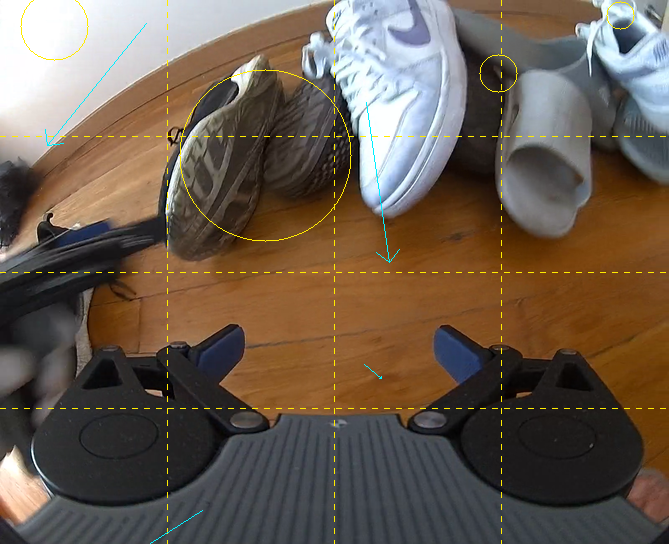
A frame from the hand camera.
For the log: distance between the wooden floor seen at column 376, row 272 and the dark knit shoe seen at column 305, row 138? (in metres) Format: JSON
{"answer_m": 0.126}
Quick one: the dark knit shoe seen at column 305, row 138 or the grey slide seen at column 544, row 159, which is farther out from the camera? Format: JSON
{"answer": "dark knit shoe"}
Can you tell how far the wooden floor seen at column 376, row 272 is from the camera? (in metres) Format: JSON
{"answer_m": 0.240}
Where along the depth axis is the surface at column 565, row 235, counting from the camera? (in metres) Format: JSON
{"answer_m": 0.213}
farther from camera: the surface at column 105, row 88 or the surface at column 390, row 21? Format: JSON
{"answer": "surface at column 105, row 88"}
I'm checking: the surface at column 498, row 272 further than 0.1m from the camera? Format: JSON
{"answer": true}
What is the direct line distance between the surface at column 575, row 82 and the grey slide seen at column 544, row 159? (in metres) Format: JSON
{"answer_m": 0.098}
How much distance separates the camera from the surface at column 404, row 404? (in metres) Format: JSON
{"answer_m": 0.196}
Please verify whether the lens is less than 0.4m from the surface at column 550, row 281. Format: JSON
{"answer": true}
